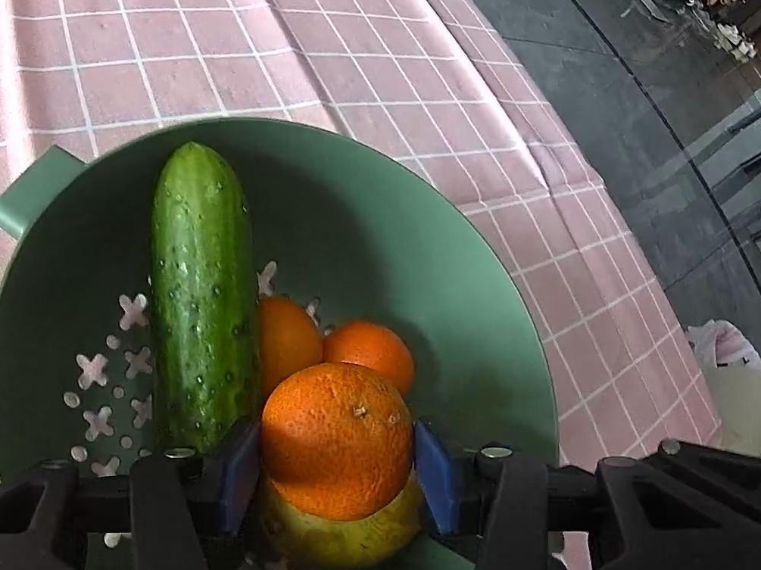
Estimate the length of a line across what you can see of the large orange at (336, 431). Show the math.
Physical size: about 4.3 cm
Edge pixels: (336, 363), (336, 520)
Size in pixels = 520 - 363 = 157 px
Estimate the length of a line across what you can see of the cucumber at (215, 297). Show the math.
Physical size: about 3.5 cm
Edge pixels: (151, 299), (257, 297)
Size in pixels = sqrt((257 - 151)^2 + (299 - 297)^2) = 106 px
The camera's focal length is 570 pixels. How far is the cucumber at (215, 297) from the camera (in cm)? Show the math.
Depth = focal length * physical size / size in pixels = 570 * 3.5 / 106 = 18.8 cm
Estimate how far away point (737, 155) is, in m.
2.218
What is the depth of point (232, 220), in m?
0.179
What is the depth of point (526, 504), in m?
0.085
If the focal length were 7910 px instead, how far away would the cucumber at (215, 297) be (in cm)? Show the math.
Depth = focal length * physical size / size in pixels = 7910 * 3.5 / 106 = 261.2 cm
